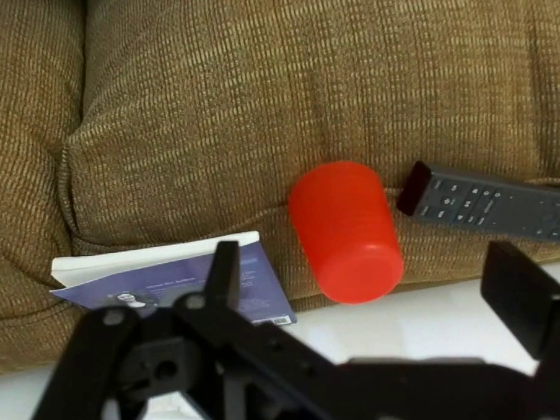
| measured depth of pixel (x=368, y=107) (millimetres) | 339 |
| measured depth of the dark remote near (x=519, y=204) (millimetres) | 349 |
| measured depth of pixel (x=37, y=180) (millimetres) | 365 |
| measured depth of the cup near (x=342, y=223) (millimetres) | 297 |
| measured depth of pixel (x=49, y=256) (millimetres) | 356 |
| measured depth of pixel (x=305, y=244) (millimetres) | 327 |
